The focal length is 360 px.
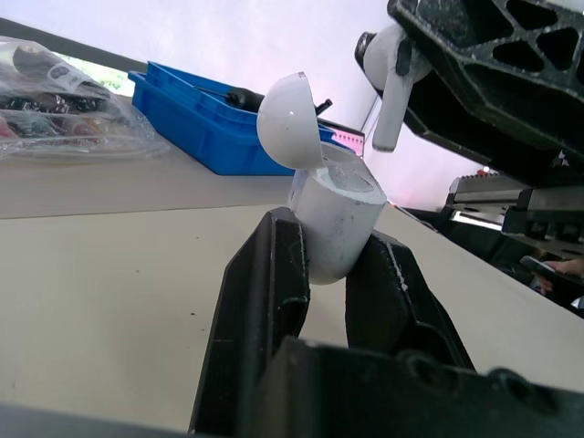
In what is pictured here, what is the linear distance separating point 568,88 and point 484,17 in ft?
0.063

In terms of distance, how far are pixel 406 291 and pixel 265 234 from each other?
1.15 inches

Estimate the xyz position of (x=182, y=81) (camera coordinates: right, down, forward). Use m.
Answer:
(-0.135, -0.168, 0.439)

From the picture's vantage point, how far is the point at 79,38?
62.3 centimetres

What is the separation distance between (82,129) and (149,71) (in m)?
0.179

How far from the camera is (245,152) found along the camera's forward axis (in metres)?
0.466

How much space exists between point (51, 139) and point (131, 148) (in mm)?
79

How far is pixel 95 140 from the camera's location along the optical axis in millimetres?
347

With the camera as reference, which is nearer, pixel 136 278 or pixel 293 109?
pixel 293 109

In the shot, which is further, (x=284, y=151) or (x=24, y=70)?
(x=24, y=70)

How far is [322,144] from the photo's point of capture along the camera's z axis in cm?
8.4

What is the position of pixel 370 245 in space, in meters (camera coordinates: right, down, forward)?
(0.017, 0.006, 0.078)

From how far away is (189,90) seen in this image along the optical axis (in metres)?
0.440

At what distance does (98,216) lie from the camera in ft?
0.912

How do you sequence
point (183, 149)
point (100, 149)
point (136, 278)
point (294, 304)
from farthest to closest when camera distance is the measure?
point (183, 149), point (100, 149), point (136, 278), point (294, 304)

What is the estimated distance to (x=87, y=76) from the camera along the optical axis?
0.399 m

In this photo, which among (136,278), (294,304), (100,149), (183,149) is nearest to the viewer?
(294,304)

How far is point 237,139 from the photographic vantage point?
0.432 meters

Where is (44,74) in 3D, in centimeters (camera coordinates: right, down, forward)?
(-25.7, -15.0, 36.8)

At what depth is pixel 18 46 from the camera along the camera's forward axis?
376 millimetres

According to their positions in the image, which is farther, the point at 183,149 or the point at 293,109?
the point at 183,149

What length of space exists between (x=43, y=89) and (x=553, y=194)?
0.414 m
